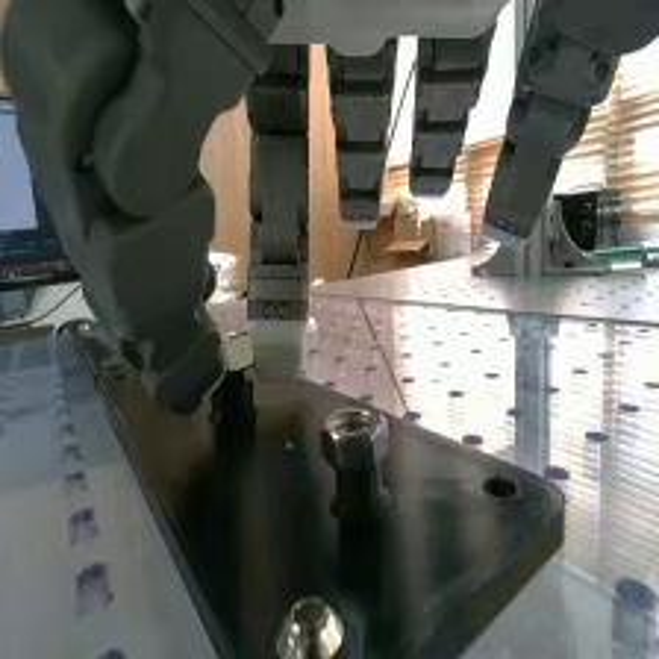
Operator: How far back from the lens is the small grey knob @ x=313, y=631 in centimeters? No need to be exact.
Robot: 6 cm.
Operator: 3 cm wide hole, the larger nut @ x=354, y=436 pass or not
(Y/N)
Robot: Y.
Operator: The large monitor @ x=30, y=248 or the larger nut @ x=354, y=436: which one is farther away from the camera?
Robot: The large monitor.
